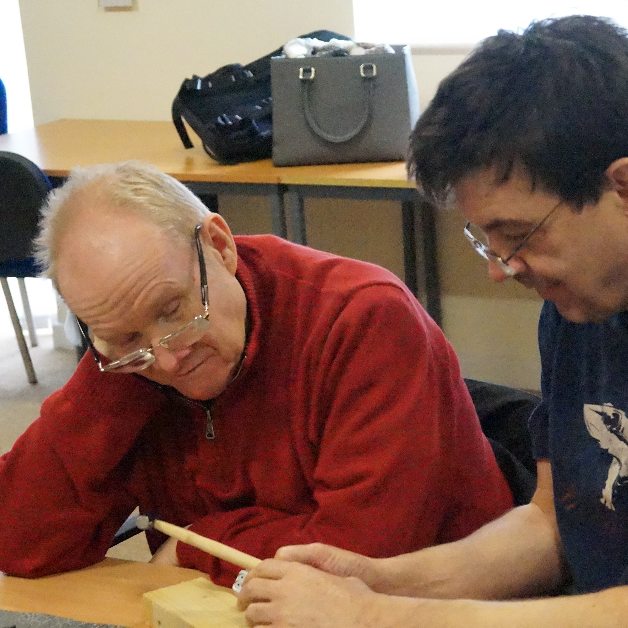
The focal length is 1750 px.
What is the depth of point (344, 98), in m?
4.18
